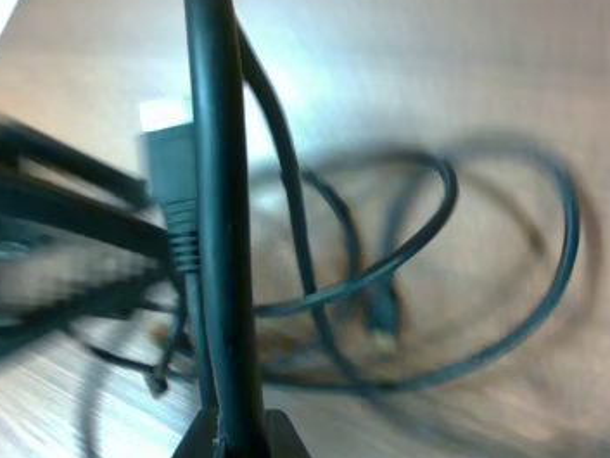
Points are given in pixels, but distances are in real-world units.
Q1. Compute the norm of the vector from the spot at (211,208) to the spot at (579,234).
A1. 21.3 cm

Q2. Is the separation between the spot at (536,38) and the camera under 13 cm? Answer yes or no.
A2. no

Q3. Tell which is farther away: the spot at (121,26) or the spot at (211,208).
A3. the spot at (121,26)

